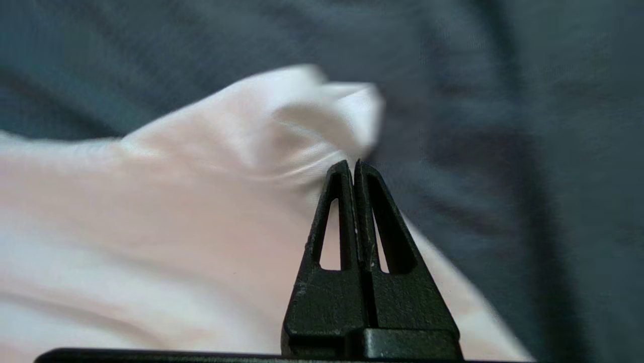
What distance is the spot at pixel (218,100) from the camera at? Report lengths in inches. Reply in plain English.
Depth: 6 inches.

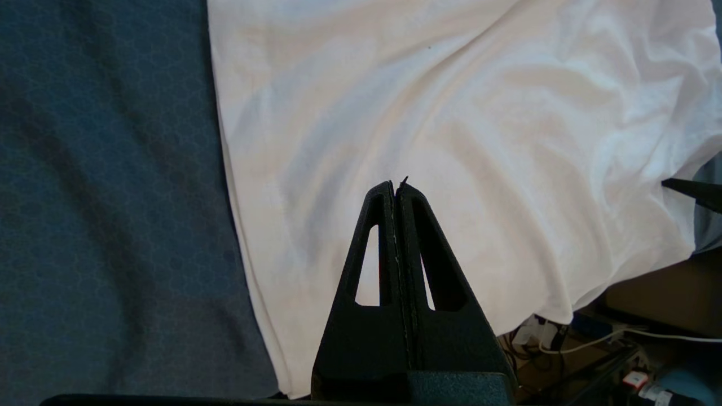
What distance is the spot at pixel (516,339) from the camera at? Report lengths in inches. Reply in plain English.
Depth: 46 inches.

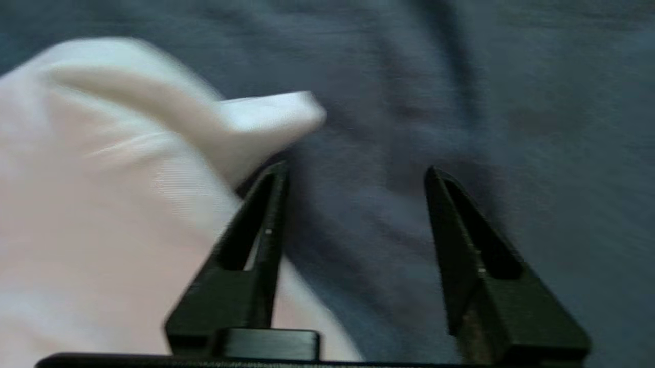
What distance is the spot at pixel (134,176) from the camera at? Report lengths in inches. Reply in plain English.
Depth: 5 inches.

